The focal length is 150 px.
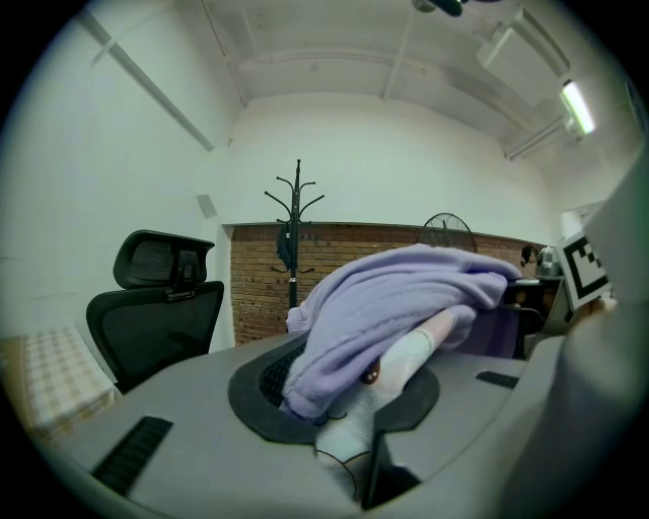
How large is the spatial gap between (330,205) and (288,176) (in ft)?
1.49

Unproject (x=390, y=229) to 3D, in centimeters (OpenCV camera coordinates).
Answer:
(59.7, -26.8, 135.1)

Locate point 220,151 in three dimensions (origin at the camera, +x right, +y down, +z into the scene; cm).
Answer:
(-105.1, -106.0, 115.1)

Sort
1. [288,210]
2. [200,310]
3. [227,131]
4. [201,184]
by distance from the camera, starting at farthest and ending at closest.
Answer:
[227,131]
[201,184]
[288,210]
[200,310]

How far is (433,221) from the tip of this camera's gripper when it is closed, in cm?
101.6

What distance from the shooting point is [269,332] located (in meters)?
1.33

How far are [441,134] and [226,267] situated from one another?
270.4 centimetres

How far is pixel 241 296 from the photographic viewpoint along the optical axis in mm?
1348

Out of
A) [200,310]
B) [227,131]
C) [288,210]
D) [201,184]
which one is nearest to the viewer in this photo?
[200,310]

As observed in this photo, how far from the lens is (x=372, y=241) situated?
1352 mm

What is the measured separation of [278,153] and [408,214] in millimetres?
1294

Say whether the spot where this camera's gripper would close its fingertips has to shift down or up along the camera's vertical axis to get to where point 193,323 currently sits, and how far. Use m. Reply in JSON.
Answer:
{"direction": "down", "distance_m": 0.194}

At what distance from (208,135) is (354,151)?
4.410ft

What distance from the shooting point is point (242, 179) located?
1.22 metres

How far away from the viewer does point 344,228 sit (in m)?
1.36

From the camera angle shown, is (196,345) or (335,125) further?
(335,125)

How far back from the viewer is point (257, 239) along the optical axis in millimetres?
1369

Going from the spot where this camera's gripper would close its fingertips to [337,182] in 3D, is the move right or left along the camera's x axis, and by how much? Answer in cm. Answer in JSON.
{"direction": "right", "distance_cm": 8.0}

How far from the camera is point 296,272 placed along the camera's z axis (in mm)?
1360

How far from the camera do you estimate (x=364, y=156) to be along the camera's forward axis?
3.953ft

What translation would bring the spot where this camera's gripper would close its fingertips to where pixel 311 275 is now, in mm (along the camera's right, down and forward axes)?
(-141, 97, 1237)

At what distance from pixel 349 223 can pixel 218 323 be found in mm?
1482

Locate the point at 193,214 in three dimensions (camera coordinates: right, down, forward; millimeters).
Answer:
(-1099, -362, 999)

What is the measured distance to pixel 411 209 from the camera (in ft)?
3.90

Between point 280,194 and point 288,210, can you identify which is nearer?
point 288,210

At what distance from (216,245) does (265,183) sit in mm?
700

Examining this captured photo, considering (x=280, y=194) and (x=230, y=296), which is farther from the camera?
(x=230, y=296)
